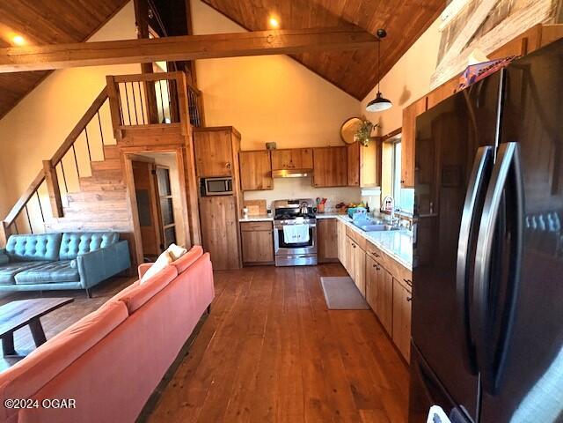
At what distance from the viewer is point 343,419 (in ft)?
5.10

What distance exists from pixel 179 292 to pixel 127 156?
3.12 meters

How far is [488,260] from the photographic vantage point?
651mm

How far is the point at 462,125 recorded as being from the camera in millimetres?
828

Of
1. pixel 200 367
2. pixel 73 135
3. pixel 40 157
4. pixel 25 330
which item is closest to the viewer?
pixel 200 367

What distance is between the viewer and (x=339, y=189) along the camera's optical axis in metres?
4.88

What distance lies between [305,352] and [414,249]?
5.05 ft

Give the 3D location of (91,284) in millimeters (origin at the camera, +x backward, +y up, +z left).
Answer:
(-3445, -1049, 2740)

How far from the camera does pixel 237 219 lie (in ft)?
14.3

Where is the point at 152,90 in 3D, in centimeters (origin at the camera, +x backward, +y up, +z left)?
(-457, 232, 247)

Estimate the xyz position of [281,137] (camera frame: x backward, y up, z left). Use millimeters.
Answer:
(-4852, 1495, 9)

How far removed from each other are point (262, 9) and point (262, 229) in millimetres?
3500

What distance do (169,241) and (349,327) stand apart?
4759 mm

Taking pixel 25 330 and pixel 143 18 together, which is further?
pixel 143 18

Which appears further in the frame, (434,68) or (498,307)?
(434,68)

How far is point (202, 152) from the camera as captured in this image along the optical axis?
13.8 ft

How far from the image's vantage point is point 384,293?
2.22m

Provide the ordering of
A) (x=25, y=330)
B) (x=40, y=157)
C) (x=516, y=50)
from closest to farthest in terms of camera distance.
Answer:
1. (x=516, y=50)
2. (x=25, y=330)
3. (x=40, y=157)

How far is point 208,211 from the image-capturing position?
14.2 ft

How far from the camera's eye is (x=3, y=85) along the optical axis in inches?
181

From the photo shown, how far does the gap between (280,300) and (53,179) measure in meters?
4.46

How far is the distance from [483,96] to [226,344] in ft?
8.48

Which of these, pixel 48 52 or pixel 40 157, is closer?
pixel 48 52
